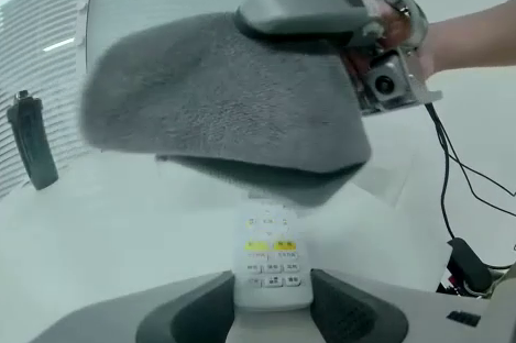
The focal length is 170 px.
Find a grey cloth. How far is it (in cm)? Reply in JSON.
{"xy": [189, 86], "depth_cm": 8.1}
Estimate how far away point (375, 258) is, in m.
0.13
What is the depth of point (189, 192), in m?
0.20
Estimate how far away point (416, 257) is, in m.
0.13
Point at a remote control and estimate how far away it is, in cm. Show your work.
Position in the image: (271, 258)
Edge pixels: (233, 256), (308, 253)
Size in the image = sqrt((308 - 233)**2 + (256 - 253)**2) = 75 px
Real size ~ 4.0 cm
Distance from the camera = focal length * real size / size in the image = 170 * 4.0 / 75 = 9.1 cm
